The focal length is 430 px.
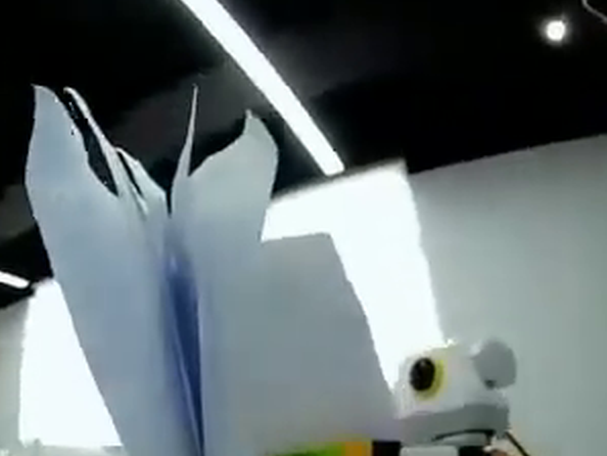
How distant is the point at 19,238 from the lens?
3626mm

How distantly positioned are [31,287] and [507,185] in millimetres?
4829

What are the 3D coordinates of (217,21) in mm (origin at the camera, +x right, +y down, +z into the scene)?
(-313, -898, 1673)

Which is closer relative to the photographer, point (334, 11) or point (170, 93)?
point (334, 11)

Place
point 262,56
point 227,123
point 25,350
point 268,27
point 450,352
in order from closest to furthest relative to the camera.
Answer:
point 450,352 < point 262,56 < point 268,27 < point 227,123 < point 25,350

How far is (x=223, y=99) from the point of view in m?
2.675

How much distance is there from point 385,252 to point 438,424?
2564 mm

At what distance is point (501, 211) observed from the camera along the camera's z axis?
2.544m

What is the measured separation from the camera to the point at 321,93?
8.883 feet

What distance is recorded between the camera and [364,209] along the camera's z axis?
2962 millimetres

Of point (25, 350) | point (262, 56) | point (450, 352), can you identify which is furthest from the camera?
point (25, 350)

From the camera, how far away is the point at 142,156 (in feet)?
9.917

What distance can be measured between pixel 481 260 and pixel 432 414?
8.043ft

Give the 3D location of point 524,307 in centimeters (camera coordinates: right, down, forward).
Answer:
(130.9, 38.6, 225.3)

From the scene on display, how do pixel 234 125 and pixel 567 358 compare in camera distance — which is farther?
pixel 234 125

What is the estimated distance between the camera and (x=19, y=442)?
332.9 centimetres

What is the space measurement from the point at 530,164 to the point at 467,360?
277.3cm

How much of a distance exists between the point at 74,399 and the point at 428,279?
3.184 m

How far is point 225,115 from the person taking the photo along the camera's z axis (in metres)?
2.796

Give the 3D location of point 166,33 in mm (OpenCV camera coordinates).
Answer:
(-692, -1122, 2161)

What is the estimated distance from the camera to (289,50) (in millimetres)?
2378

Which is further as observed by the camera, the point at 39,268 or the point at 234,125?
the point at 39,268

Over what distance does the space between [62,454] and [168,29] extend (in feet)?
10.975
